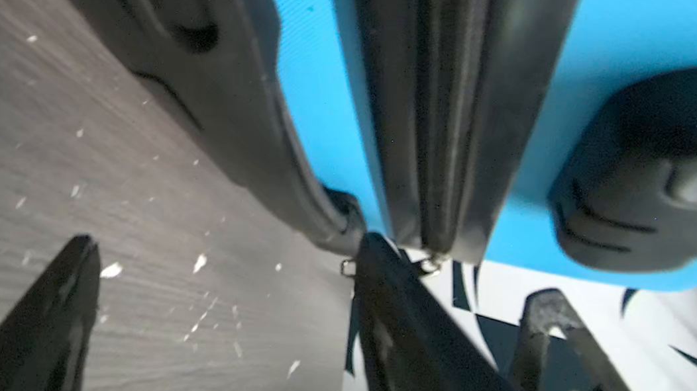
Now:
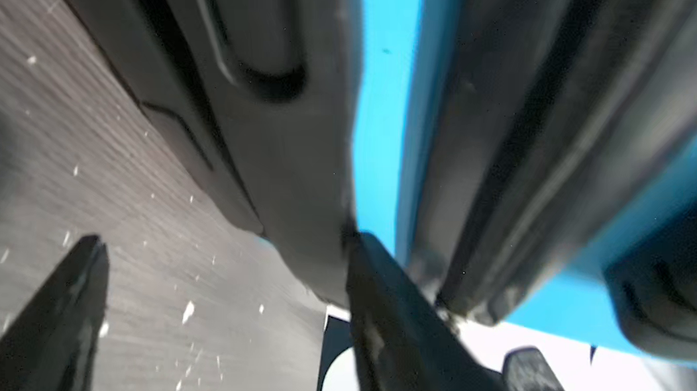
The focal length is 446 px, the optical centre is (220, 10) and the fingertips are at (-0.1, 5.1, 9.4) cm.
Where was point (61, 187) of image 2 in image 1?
[67, 147]
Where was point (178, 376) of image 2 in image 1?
[194, 320]
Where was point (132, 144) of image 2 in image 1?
[133, 112]
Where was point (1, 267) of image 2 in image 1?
[19, 211]
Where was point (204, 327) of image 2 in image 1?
[218, 278]
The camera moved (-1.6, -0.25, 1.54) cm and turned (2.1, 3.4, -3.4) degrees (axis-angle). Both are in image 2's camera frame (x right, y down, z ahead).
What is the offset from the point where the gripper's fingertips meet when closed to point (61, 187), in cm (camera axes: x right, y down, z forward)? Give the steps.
Same point in image 1: (67, 147)
Lens distortion: small
Corrected for the turn = (67, 147) rotated by (-2.1, -3.4, 3.4) degrees = (26, 158)
Disparity in x = 26 − 61 = -35 px
Pixels from centre = 26 − 220 = -194 px
Depth = (focal length × move right − pixels from centre × move ahead) / disparity = (446 × (-1.6) − (-194) × 1.54) / (-35) = (-713.6 − (-298.76)) / (-35) = -414.84 / (-35) = 11.9 cm
Right of the camera ≈ -4.3 cm
Down from the camera ≈ 4.4 cm
Offset = (right, down, depth) − fingertips = (-4.3, 4.4, 11.9) − (-0.1, 5.1, 9.4) = (-4.2, -0.7, 2.5) cm
Between the fingers? no
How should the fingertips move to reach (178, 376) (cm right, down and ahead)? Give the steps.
Same point in image 1: (194, 320)
Lens distortion: small
Corrected for the turn = (194, 320) rotated by (-2.1, -3.4, 3.4) degrees = (147, 344)
Disparity in y = 344 − 376 = -32 px
Pixels from centre = 344 − 10 = 334 px
Depth = (focal length × move down − pixels from centre × move ahead) / disparity = (446 × (-0.25) − 334 × 1.54) / (-32) = (-111.5 − 514.36) / (-32) = -625.86 / (-32) = 19.6 cm
Right of the camera ≈ -1.9 cm
Down from the camera ≈ 15.1 cm
Offset = (right, down, depth) − fingertips = (-1.9, 15.1, 19.6) − (-0.1, 5.1, 9.4) = (-1.8, 10.0, 10.2) cm
Between the fingers? no
